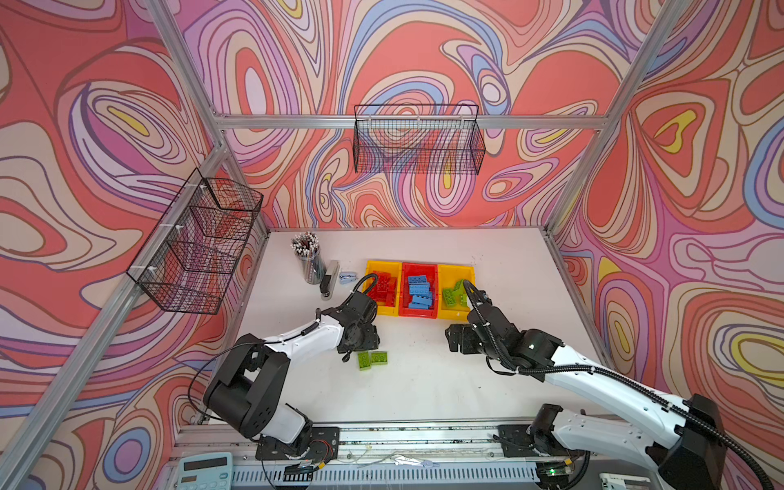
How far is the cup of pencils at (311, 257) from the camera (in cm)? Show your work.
Opposite edges: (301, 232), (321, 282)
True size ≈ 19.1 cm
Size in pixels = √((321 − 301)² + (282 − 232)²) = 54 px
Focal length ≈ 300 px
Distance = focal length × true size ÷ size in pixels = 300 × 19.1 ÷ 54 = 106.1 cm
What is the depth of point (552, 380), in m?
0.527
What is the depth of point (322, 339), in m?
0.584
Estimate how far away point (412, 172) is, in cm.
110.4
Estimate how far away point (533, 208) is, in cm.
123.0
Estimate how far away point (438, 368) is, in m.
0.884
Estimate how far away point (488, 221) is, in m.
1.282
